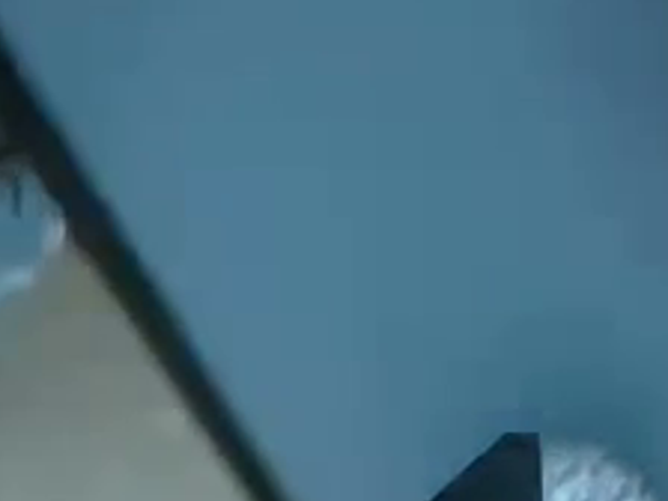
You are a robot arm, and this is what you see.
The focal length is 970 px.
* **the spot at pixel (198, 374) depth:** 36.6 cm.
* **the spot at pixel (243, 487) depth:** 37.9 cm.
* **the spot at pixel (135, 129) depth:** 33.6 cm.
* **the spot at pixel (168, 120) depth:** 32.9 cm.
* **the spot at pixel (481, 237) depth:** 30.4 cm.
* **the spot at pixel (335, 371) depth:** 34.4 cm.
